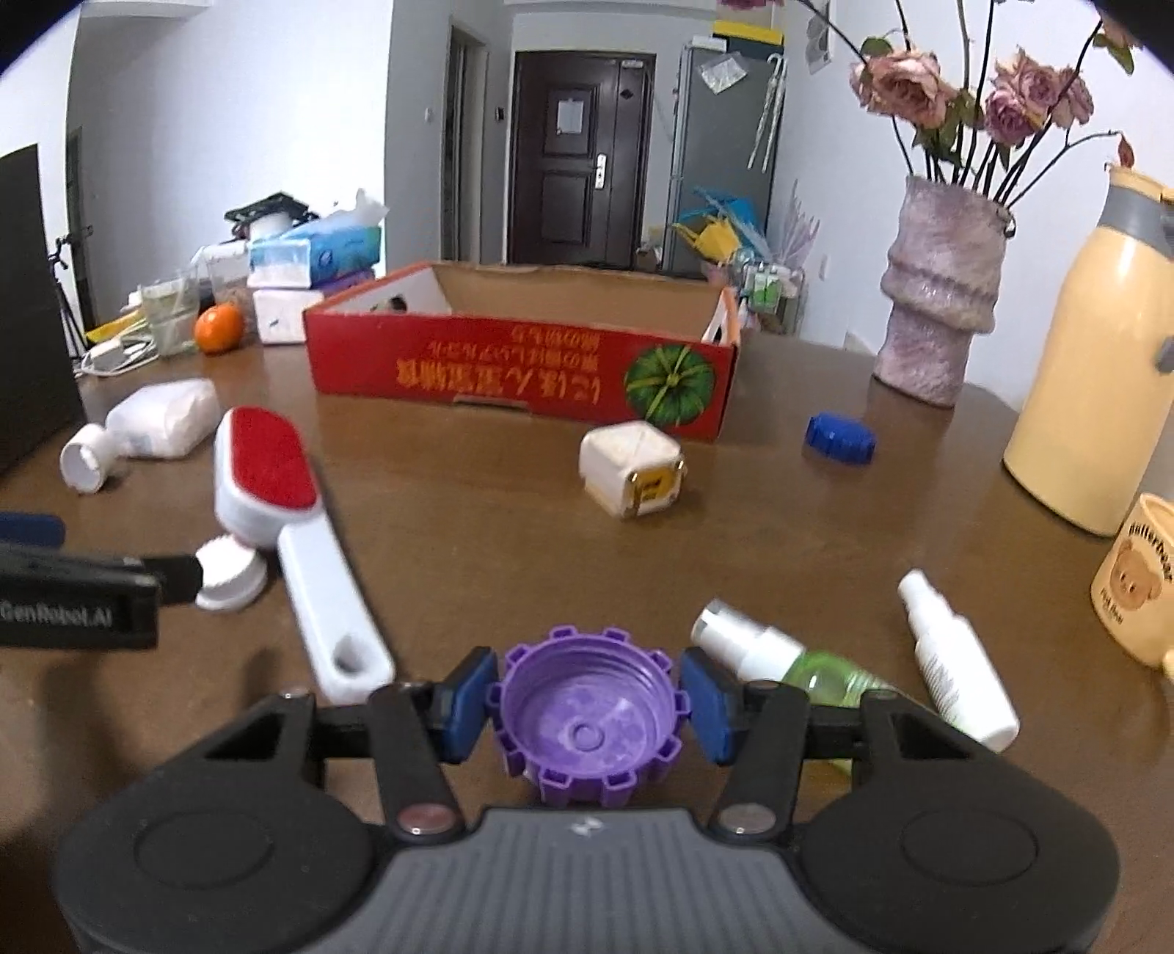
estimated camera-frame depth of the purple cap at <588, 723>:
5.2 inches.
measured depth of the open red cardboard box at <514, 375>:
14.4 inches.
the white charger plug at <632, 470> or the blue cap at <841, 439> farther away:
The blue cap.
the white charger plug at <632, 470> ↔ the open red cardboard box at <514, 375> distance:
5.6 inches.
